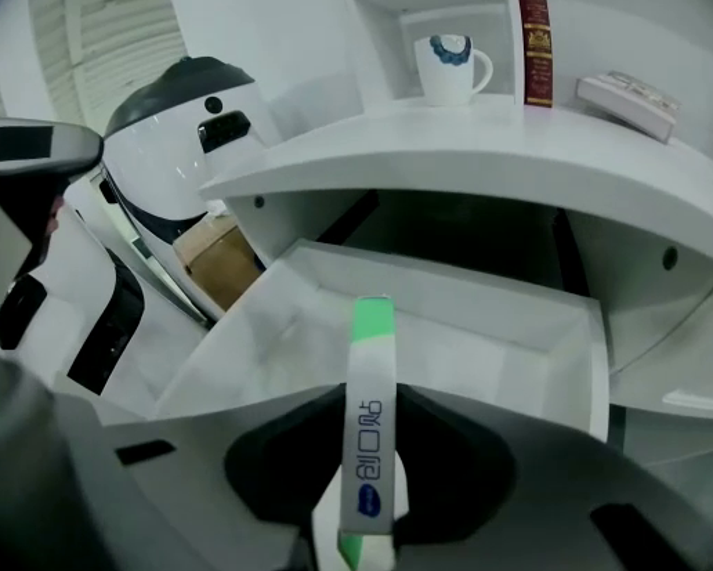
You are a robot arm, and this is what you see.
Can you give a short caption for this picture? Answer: Robot gripper over an open, empty drawer
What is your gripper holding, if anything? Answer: It is holding a slim white-and-green box with Chinese characters on it.
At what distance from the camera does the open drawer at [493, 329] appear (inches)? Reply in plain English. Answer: Looks like 7.5 in.
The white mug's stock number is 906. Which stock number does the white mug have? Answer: The white mug's stock number is 906.
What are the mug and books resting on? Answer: A white curved surface
